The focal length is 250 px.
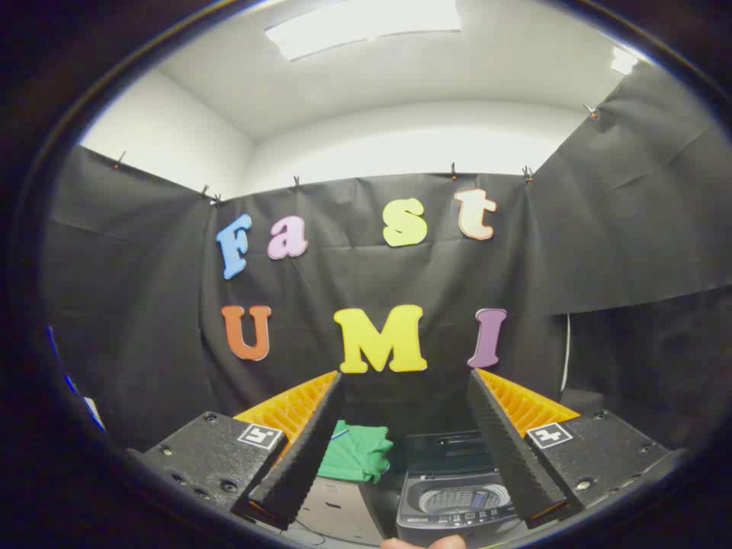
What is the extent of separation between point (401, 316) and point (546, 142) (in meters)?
1.726

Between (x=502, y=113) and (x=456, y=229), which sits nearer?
(x=456, y=229)

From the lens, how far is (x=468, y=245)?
95.2 centimetres

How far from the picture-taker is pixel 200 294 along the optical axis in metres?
1.124

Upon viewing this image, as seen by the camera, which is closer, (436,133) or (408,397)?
(408,397)

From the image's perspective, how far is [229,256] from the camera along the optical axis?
1.159 m

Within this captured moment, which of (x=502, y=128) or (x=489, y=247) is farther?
(x=502, y=128)

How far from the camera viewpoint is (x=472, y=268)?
0.944 meters

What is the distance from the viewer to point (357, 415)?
38.01 inches

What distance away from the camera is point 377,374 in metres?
0.972

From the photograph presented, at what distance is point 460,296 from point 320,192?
33.57 inches

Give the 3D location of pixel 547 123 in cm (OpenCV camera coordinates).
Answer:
(135.1, -142.1, 115.3)

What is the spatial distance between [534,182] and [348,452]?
132.6cm

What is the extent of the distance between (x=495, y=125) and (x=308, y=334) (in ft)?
6.418

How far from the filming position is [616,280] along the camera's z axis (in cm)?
39.8

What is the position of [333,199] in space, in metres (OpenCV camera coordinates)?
(-0.164, -0.405, 1.114)

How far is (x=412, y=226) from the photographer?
1.011 meters

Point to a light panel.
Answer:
(364, 27)
